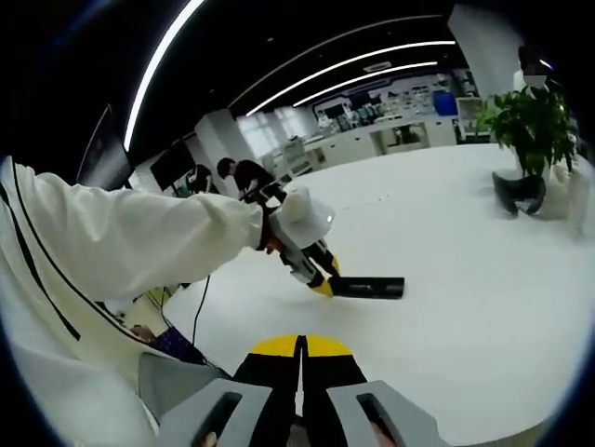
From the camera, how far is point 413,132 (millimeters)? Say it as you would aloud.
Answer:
two thousand three hundred forty-four millimetres
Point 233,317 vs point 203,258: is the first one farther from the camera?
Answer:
yes
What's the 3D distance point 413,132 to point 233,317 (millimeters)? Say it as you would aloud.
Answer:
three thousand two hundred ninety-eight millimetres
